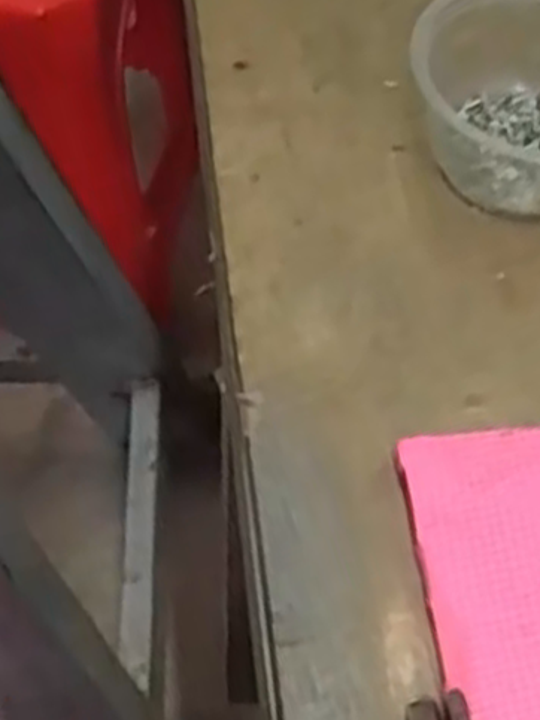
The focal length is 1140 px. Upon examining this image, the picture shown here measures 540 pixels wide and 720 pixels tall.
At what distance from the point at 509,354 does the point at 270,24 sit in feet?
0.713

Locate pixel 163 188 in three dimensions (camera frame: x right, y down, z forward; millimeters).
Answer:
(-107, -174, 1176)

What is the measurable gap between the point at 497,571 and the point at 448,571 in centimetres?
1.8

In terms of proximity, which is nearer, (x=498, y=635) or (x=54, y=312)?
(x=498, y=635)

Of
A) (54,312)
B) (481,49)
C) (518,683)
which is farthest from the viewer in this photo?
(54,312)

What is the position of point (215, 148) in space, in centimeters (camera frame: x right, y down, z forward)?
(-2.4, -9.7, 52.7)

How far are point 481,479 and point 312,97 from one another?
0.221 m

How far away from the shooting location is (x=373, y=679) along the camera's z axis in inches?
15.95

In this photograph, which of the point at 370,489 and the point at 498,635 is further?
the point at 370,489

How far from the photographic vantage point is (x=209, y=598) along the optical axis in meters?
1.042

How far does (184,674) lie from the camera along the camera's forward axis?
104.7cm

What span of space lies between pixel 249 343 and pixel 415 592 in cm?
12.6

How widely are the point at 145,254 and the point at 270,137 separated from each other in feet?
2.227

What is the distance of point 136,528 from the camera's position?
102.1 centimetres

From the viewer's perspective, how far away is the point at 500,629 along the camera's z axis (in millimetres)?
406

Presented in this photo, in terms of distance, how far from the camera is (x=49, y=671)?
738mm

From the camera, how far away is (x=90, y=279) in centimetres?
94.5

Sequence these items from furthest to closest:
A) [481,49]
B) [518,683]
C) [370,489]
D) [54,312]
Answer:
1. [54,312]
2. [481,49]
3. [370,489]
4. [518,683]

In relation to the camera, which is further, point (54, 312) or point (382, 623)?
point (54, 312)

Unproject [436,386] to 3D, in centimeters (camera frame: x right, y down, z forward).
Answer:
(7.0, 1.1, 47.1)

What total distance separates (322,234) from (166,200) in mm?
683

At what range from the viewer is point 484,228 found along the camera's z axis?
51.8 centimetres

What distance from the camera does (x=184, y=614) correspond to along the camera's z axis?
40.94 inches
